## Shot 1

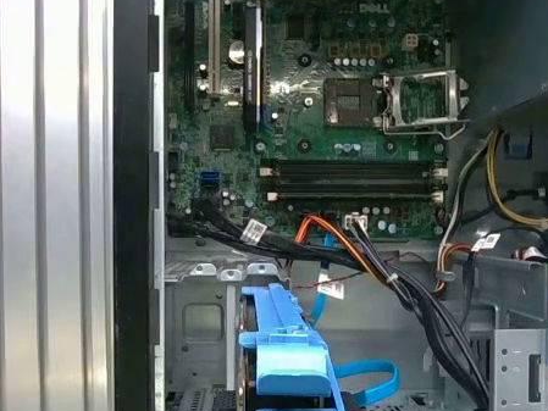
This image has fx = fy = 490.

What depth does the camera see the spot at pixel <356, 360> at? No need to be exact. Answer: 0.44 m.
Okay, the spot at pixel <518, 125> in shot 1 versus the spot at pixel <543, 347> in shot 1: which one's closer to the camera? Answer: The spot at pixel <543, 347> in shot 1.
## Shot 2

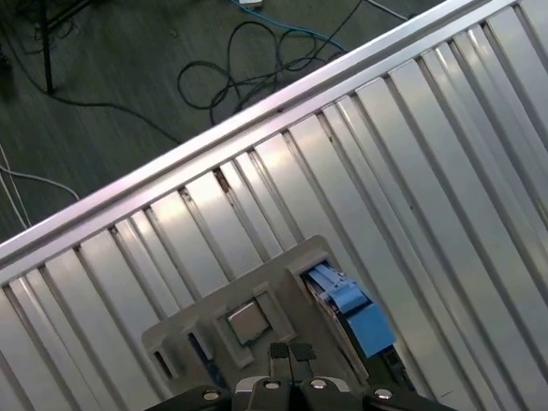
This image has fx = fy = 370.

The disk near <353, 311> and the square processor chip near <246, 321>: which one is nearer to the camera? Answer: The disk.
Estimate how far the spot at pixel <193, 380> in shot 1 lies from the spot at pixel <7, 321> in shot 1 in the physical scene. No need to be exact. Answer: 0.18 m.
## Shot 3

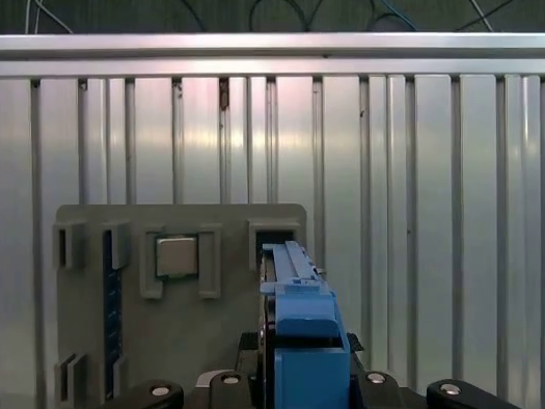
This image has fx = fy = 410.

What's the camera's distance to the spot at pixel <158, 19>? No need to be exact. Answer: 1.16 m.
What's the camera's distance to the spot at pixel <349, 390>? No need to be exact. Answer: 0.12 m.
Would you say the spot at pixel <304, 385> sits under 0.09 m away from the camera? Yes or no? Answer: No.
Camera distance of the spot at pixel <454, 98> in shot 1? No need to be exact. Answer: 0.41 m.
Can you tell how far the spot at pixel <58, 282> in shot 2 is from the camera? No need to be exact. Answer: 0.36 m.
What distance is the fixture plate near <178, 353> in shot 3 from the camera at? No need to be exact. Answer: 0.35 m.
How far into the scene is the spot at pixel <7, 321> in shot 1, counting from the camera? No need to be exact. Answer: 0.42 m.
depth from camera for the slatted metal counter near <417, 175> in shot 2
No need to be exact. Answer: 0.39 m.
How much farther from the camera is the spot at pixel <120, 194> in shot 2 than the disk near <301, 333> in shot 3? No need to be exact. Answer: 0.25 m.
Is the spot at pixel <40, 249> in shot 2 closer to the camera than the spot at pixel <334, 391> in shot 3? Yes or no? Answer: No.
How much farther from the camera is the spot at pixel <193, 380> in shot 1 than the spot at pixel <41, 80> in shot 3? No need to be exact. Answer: 0.08 m.
